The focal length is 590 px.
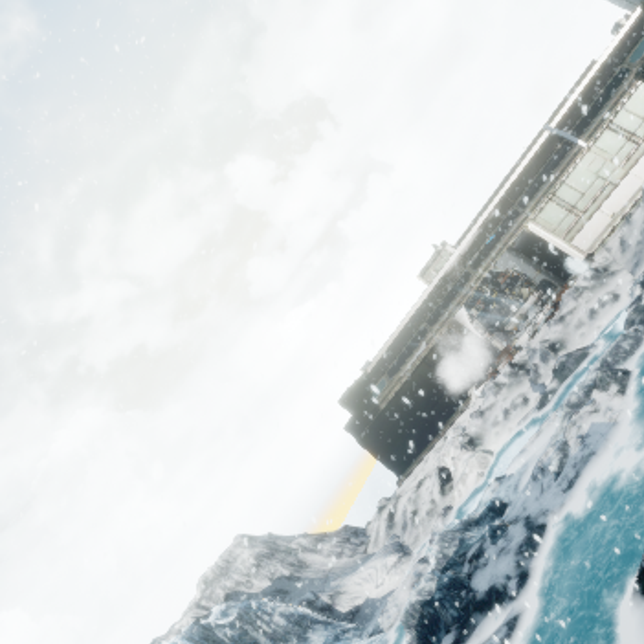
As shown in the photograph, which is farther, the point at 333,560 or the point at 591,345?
the point at 333,560

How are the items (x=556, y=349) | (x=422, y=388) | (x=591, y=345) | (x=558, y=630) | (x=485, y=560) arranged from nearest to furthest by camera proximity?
(x=558, y=630) → (x=485, y=560) → (x=591, y=345) → (x=556, y=349) → (x=422, y=388)

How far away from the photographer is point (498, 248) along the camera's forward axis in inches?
1127

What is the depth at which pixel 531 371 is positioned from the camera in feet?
81.8

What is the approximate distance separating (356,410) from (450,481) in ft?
29.8

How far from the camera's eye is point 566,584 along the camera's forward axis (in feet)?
44.2

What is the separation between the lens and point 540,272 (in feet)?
90.8

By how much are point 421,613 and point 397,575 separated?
8120 millimetres

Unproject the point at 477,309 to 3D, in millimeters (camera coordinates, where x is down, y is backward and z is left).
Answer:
(-1133, -37708, -9159)

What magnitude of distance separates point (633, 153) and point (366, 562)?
66.2 ft

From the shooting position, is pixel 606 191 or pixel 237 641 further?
pixel 606 191

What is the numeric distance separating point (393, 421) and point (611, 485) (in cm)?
1804

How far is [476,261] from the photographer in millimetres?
35258

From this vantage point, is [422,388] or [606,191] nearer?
[606,191]

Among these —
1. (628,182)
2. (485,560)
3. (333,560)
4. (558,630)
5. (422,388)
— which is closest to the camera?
(558,630)

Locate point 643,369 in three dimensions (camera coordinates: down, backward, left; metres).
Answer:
(1.02, -16.97, -8.11)

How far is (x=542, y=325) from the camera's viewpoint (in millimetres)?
26424

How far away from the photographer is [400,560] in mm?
24525

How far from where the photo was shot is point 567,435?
1716cm

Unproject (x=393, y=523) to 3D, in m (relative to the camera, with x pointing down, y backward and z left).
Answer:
(8.45, -27.86, -2.82)

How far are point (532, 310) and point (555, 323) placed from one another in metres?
4.52

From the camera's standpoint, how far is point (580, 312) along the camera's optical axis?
23803 mm

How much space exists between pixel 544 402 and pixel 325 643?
11.3m
